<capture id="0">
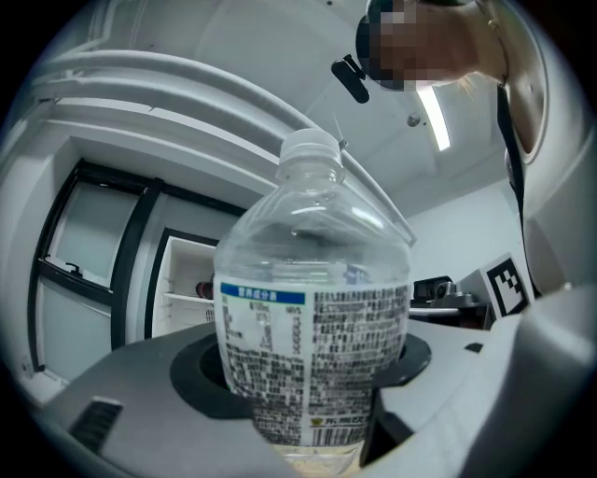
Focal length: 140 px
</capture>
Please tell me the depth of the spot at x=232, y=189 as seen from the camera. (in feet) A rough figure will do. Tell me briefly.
Approximately 3 feet.
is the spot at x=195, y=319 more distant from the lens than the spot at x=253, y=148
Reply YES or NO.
NO
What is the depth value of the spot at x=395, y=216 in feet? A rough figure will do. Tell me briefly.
5 feet, roughly.
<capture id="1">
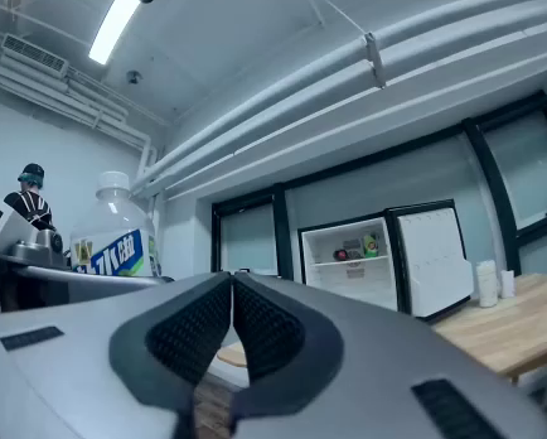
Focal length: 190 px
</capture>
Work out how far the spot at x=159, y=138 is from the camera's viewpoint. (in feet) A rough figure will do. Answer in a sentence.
It's about 8 feet away.
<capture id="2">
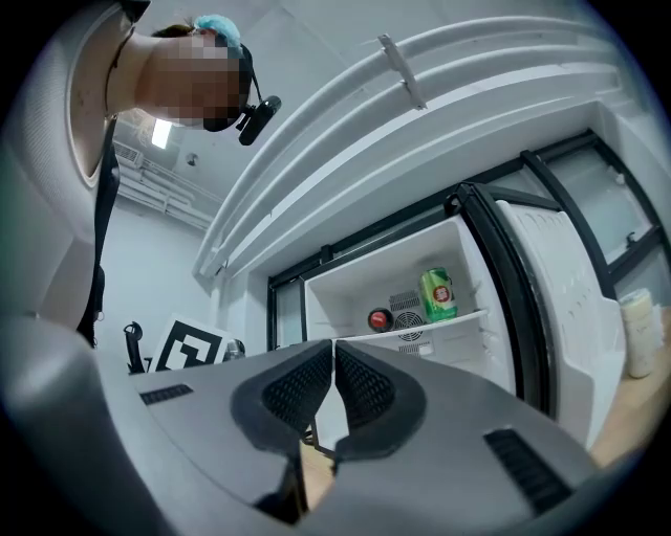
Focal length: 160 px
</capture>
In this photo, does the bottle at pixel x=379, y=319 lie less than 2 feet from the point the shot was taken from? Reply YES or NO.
YES
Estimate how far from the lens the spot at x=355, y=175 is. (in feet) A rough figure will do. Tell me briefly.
3 feet from the camera.
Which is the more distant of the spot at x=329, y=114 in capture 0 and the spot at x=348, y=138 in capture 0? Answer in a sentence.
The spot at x=348, y=138 in capture 0 sits farther back.
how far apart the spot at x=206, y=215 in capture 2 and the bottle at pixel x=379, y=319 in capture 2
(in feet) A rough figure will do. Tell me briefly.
Around 9 feet, point to point.
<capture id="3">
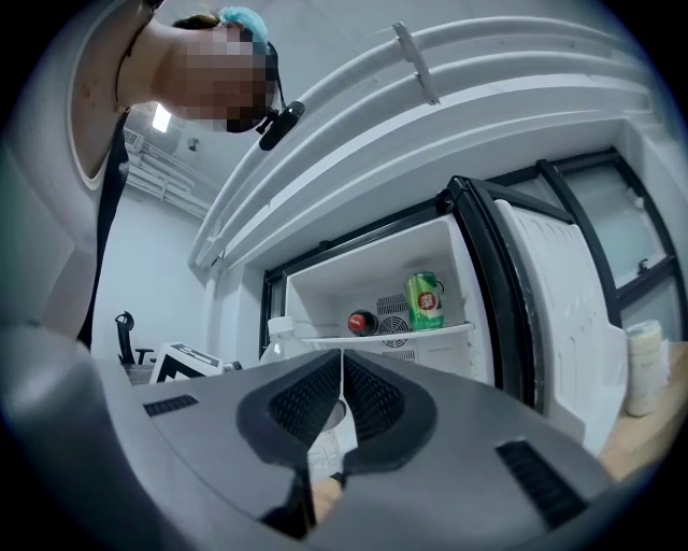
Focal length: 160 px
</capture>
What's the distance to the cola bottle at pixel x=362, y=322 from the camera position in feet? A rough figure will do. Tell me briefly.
Depth: 1 foot.
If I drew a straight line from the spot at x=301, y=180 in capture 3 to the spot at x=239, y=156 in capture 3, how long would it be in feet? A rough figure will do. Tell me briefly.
Just about 6 feet.
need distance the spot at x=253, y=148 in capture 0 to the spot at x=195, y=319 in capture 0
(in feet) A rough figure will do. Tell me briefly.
Around 4 feet, point to point.
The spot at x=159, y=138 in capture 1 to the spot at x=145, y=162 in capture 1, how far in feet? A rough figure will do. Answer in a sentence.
They're about 2 feet apart.
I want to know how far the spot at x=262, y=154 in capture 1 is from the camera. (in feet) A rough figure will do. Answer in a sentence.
The camera is 5 feet from the spot at x=262, y=154 in capture 1.
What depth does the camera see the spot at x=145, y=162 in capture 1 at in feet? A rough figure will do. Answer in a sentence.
The spot at x=145, y=162 in capture 1 sits about 7 feet away.
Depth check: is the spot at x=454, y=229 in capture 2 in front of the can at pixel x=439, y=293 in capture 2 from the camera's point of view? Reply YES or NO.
YES
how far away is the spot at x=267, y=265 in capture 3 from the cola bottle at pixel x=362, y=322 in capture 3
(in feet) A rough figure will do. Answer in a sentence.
I'd say 5 feet.
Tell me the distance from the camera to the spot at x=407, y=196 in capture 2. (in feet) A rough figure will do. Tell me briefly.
3 feet, roughly.
